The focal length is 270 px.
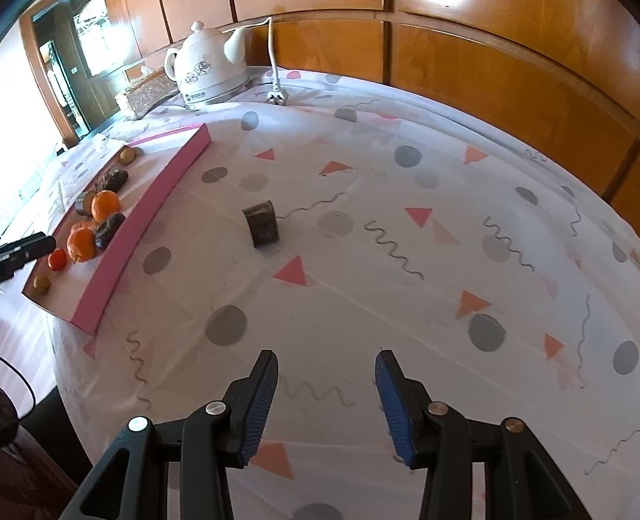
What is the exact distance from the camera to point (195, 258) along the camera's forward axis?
0.218 m

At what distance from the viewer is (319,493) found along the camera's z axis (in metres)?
0.112

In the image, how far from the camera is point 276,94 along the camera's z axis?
0.376 m

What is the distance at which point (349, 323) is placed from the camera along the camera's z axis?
0.178m

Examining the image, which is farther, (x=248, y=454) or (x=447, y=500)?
(x=248, y=454)

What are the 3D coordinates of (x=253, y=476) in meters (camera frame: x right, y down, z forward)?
(-0.041, 0.127, 0.118)

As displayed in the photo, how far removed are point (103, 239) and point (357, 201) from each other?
264 mm

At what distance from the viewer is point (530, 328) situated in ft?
0.528

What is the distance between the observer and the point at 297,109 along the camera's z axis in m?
0.322

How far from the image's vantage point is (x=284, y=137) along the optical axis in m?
0.320

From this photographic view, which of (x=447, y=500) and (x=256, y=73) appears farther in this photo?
(x=256, y=73)

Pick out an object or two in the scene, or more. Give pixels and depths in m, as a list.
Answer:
- tablecloth [420,285]: 0.192 m

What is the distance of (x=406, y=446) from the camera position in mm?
61

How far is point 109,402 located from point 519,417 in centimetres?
30.8

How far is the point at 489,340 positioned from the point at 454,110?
32.2 centimetres

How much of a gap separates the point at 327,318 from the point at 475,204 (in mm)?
189

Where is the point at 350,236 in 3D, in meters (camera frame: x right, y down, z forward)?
(0.025, -0.019, 0.224)

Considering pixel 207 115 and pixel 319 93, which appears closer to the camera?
pixel 207 115
